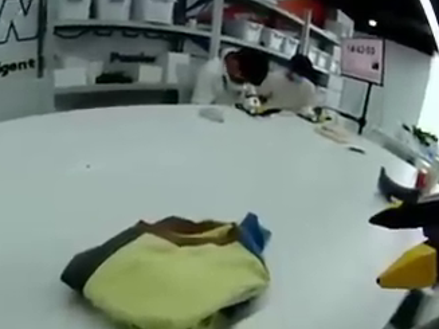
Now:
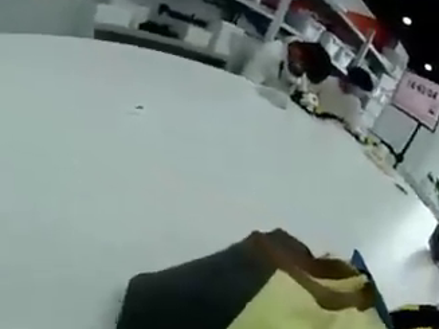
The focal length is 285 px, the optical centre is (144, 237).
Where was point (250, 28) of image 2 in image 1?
[196, 50]
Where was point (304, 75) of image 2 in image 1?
[247, 81]
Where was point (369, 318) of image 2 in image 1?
[231, 247]
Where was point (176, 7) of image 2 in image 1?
[125, 51]
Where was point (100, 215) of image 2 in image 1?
[64, 231]
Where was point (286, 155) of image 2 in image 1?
[205, 162]
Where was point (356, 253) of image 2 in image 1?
[250, 214]
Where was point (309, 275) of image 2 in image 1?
[174, 230]
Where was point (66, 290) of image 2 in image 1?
[50, 263]
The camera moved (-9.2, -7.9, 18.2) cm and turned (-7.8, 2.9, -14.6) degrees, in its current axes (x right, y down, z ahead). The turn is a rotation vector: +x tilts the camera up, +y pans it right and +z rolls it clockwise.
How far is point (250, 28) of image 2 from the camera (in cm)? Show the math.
In image 1: (196, 50)
Lens distortion: too large to triangulate
Depth by eye: about 231.0 cm
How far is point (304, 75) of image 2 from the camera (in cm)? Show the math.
In image 1: (247, 81)
Lens distortion: too large to triangulate
Depth by eye: about 128.2 cm
